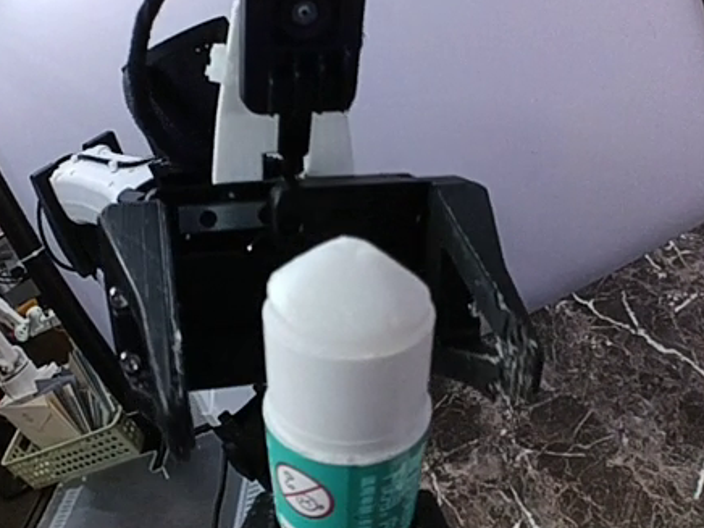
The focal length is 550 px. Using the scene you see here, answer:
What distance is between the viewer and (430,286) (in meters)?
0.19

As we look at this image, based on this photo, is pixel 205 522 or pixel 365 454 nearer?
pixel 365 454

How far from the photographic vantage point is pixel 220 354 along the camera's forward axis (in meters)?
0.19

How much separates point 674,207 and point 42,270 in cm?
91.0

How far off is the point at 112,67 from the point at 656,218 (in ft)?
2.52

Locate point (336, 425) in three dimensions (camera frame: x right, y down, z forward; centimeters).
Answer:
(-0.2, 1.9, 6.2)

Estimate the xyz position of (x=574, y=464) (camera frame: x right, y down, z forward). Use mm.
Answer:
(207, 189, 469)

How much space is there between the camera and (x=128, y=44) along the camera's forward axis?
1.967 ft

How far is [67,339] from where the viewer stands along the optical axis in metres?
1.21

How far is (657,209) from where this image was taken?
0.72 metres

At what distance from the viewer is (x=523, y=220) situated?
0.71 m

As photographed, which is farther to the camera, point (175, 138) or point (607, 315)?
point (607, 315)

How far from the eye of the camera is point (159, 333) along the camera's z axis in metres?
0.12

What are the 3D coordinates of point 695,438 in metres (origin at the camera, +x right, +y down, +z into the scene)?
(0.307, 0.160, 0.417)

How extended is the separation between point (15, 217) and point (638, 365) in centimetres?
79.5

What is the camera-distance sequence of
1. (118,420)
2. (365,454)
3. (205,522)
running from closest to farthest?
(365,454) → (205,522) → (118,420)

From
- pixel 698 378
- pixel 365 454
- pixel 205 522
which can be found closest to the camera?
pixel 365 454

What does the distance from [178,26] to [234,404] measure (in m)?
0.44

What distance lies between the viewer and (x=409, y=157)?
0.67 metres

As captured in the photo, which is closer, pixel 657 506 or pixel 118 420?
pixel 657 506

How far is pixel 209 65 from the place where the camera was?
0.22 meters

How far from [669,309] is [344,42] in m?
0.58

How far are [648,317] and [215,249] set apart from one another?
563mm
